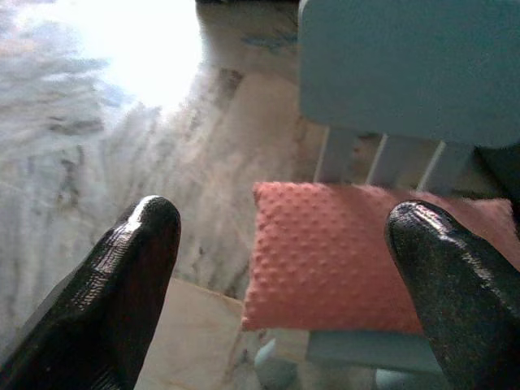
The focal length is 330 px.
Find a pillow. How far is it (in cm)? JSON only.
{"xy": [325, 259], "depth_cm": 47.7}
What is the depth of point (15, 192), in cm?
96.7
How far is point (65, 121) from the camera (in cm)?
113.9
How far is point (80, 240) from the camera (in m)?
0.889
